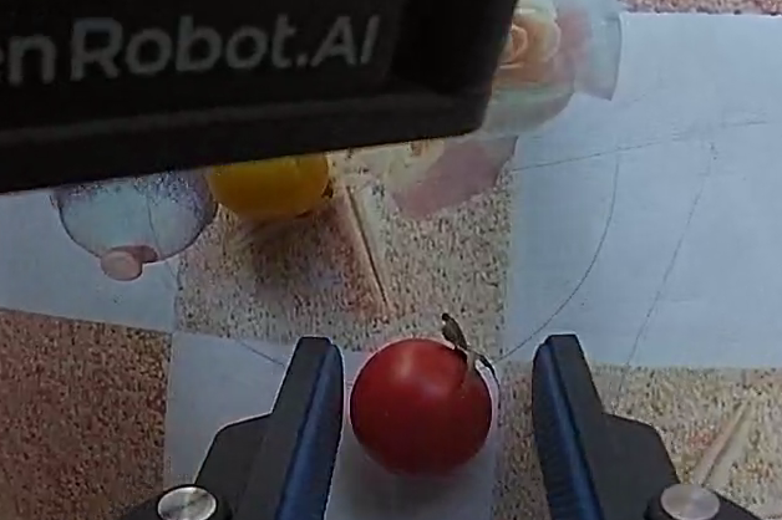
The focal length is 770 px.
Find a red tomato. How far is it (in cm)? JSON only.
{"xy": [421, 406], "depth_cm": 11.4}
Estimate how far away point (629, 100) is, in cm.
13.5
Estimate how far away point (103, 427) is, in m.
0.146
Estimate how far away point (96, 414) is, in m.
0.147
